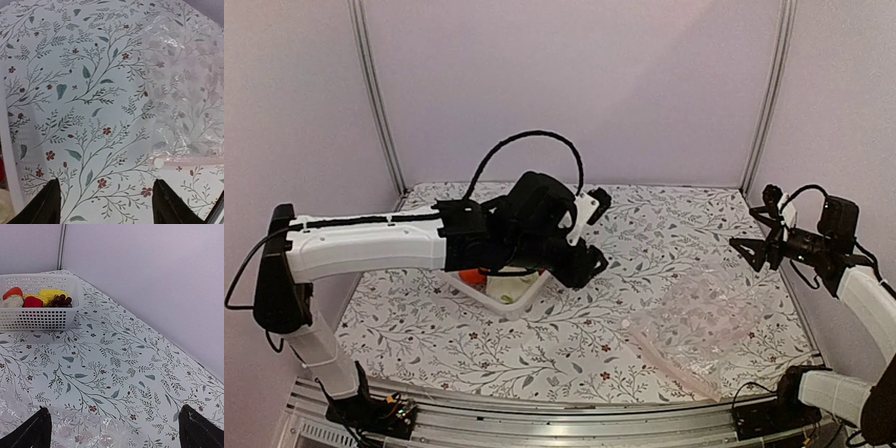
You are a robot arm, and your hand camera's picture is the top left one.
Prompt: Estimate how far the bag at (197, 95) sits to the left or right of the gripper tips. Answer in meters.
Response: 0.183 to the right

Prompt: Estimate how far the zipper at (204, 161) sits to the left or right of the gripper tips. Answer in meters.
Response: 0.177 to the right

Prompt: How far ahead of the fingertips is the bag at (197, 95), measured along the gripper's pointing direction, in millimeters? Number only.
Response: 255

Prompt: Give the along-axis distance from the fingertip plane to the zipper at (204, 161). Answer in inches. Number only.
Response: 5.9

